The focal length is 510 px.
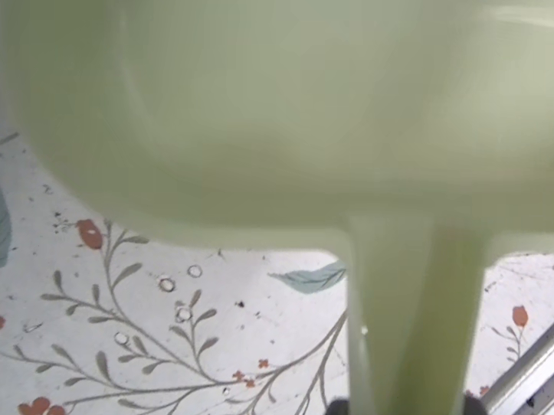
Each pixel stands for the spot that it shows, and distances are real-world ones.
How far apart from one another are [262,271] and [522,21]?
0.129 meters

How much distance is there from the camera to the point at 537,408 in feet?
0.657

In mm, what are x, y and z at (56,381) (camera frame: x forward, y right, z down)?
(236, -80, 60)

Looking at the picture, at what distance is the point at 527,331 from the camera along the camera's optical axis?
0.187 meters

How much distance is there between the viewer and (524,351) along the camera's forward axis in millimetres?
190

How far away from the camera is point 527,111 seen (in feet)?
0.319

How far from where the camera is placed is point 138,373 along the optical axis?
8.92 inches

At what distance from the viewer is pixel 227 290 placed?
20.3cm

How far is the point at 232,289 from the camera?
203 millimetres

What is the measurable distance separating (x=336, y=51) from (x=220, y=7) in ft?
0.077

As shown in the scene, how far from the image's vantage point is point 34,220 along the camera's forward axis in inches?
8.11

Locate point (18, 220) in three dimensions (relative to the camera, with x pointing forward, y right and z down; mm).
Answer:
(207, -85, 2)

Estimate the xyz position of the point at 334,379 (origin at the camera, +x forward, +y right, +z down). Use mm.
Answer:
(211, 24, 62)

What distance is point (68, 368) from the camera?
23.2cm
